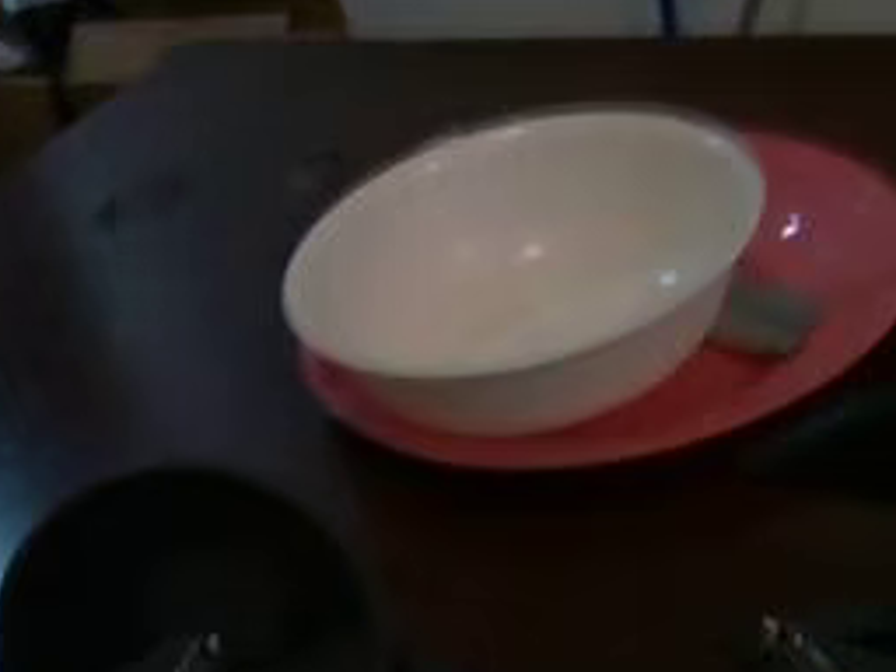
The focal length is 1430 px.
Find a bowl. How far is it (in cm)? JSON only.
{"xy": [537, 264], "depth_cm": 49.7}
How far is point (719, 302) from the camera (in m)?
0.439
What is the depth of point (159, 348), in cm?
55.7
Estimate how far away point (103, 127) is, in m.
0.765
